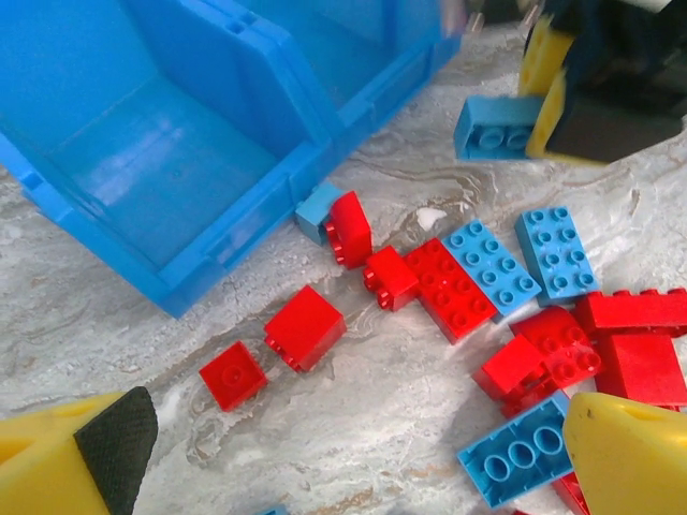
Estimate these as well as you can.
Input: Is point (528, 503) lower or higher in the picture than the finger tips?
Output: lower
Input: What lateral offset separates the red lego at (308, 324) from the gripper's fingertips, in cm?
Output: left 2.7 centimetres
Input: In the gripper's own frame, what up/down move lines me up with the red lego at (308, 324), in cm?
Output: down 7.3 centimetres
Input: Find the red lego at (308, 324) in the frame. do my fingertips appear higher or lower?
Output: lower
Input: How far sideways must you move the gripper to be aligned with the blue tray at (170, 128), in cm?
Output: left 16.1 centimetres
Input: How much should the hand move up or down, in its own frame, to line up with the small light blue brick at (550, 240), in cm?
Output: down 3.6 centimetres
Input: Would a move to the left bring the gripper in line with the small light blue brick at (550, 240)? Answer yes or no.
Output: no
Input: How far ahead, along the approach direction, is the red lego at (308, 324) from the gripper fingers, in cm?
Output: 14.2 centimetres
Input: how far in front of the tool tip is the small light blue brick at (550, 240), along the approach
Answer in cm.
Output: 18.4 centimetres
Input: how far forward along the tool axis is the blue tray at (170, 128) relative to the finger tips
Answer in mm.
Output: 310 millimetres
